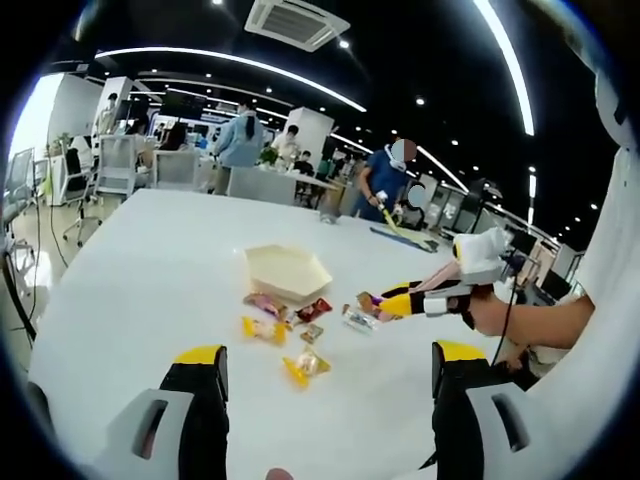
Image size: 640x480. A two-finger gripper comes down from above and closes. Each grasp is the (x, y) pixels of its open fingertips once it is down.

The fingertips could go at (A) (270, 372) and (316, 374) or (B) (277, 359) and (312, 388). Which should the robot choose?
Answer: B

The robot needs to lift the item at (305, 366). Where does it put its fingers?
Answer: [[287, 384], [319, 353]]

